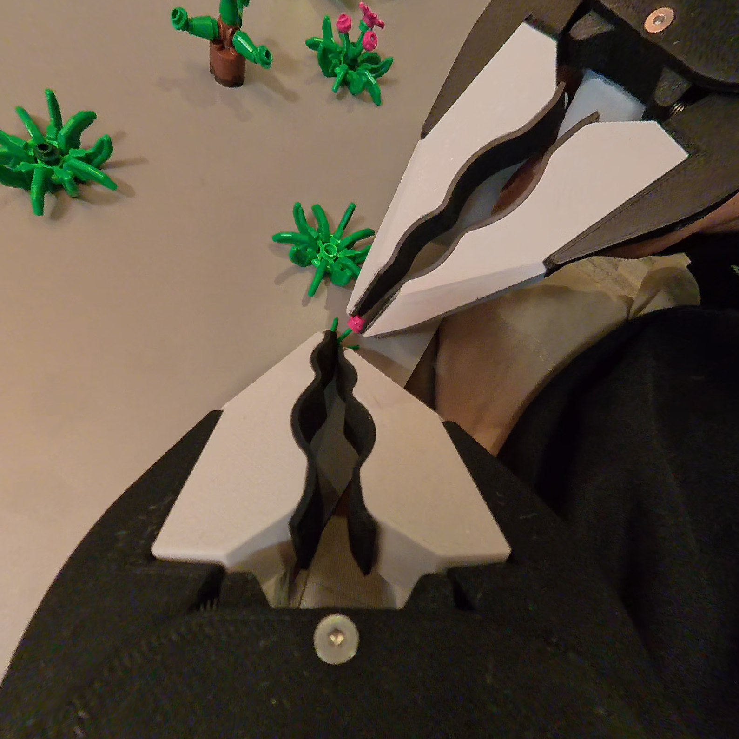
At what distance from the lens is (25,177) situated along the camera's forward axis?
0.124 m

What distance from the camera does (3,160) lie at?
4.82 inches

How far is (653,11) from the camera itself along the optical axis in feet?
0.351

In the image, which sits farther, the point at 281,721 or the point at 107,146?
the point at 107,146

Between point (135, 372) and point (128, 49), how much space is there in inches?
5.80

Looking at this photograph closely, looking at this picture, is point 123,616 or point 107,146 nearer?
point 123,616

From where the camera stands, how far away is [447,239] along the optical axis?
0.176m

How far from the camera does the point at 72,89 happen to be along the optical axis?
0.146 m

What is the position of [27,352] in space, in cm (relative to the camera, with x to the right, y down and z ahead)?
(-11.2, -0.5, 11.3)

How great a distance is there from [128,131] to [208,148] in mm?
31

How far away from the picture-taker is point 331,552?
131mm

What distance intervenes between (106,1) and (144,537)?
231mm

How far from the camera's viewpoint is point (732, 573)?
12.3 centimetres

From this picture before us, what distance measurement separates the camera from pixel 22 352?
0.113m

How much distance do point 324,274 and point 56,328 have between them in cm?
10.0

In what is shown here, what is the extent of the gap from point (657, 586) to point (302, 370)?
135 millimetres

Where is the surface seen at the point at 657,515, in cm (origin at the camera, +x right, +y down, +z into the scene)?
(10.0, 5.3, 13.9)

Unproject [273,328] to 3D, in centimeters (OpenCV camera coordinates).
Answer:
(-4.0, -1.6, 14.8)

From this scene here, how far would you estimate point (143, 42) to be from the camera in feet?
0.544

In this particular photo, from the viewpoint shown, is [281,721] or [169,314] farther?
[169,314]

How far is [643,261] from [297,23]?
243 millimetres
